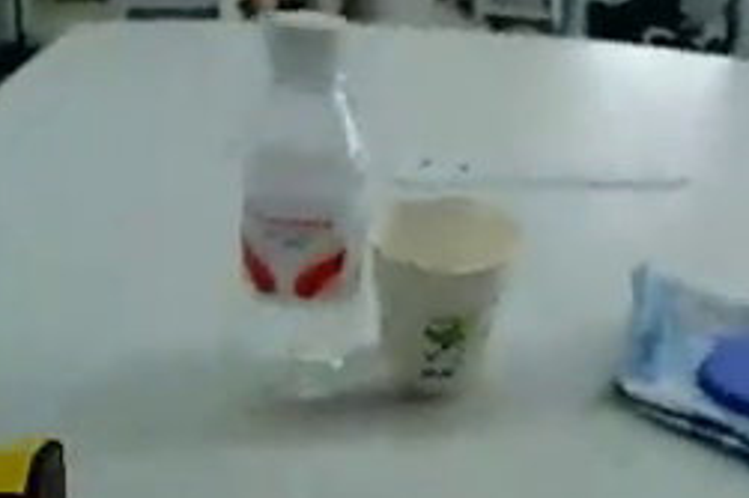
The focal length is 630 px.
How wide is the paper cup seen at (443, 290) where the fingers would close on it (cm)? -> 6
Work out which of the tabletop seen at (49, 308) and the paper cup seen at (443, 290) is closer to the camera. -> paper cup
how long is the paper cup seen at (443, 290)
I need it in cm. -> 10
